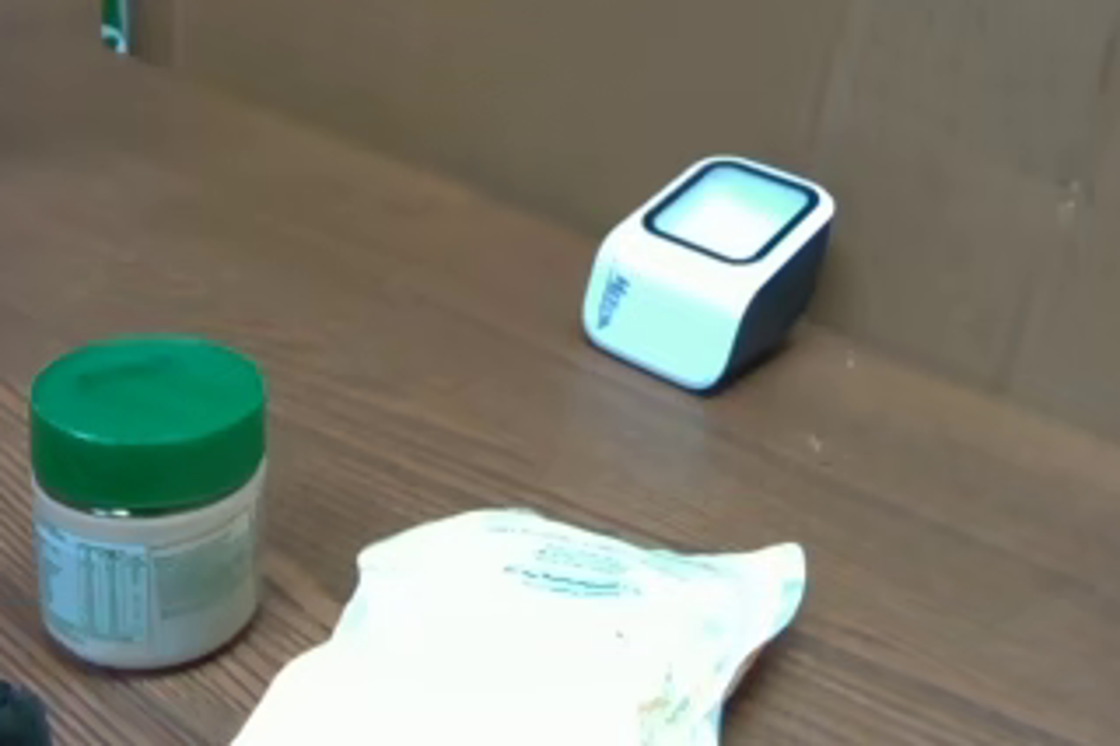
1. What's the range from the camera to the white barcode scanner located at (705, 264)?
57.0 centimeters
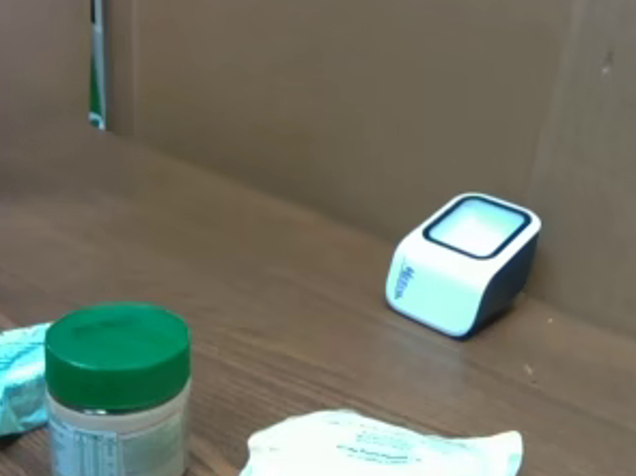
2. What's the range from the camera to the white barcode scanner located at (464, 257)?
57.2 centimeters
